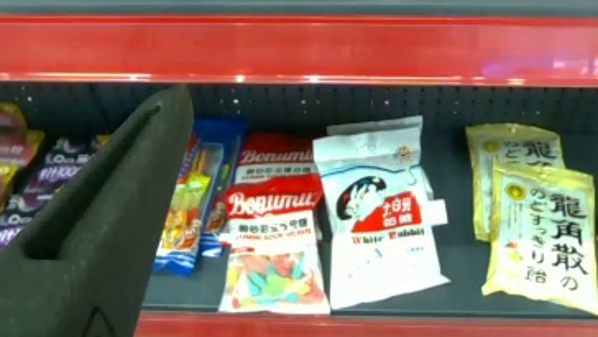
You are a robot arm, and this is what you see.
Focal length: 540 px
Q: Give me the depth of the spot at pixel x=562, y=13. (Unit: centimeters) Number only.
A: 28.6
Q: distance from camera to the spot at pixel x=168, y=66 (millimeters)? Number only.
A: 326
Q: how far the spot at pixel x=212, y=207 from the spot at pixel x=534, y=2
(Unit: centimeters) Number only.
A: 51.1
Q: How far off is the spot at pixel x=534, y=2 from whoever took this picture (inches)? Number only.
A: 11.5
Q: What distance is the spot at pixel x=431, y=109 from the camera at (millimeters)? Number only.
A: 757
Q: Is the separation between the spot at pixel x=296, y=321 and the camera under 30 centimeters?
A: Nope
